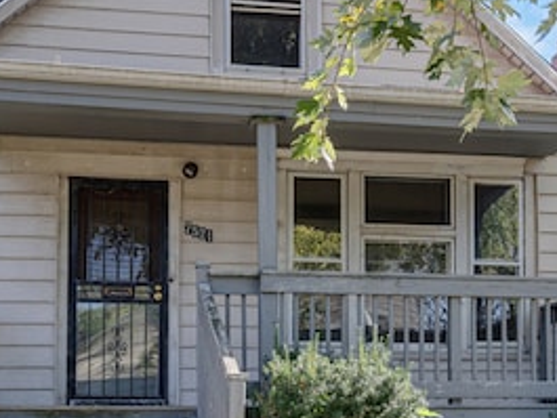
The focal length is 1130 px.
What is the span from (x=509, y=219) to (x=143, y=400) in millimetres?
3941

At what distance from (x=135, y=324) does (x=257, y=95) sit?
2635 millimetres

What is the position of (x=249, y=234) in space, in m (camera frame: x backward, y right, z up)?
(-10.55, -0.28, -0.24)

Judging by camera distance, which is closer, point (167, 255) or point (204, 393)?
point (204, 393)

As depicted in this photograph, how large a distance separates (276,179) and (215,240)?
3.74ft

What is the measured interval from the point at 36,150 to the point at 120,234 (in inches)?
42.2

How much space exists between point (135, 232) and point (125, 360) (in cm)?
118

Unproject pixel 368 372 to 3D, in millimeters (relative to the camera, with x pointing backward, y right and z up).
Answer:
(-7238, 579, -1052)

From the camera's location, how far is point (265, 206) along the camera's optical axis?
8.76 meters

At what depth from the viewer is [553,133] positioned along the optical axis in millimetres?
9577

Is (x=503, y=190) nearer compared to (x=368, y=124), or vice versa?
(x=368, y=124)

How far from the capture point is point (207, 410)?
8.25 meters

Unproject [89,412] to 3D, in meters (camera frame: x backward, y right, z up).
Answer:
(-8.74, -1.47, -1.59)

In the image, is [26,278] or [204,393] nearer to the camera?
[204,393]

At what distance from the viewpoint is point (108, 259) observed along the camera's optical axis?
10.3m

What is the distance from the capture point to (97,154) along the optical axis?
10.3m

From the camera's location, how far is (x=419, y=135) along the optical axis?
993 cm

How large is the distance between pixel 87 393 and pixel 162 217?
5.72ft

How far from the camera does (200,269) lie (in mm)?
8437

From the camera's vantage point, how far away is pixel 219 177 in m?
10.5

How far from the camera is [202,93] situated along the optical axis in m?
8.85
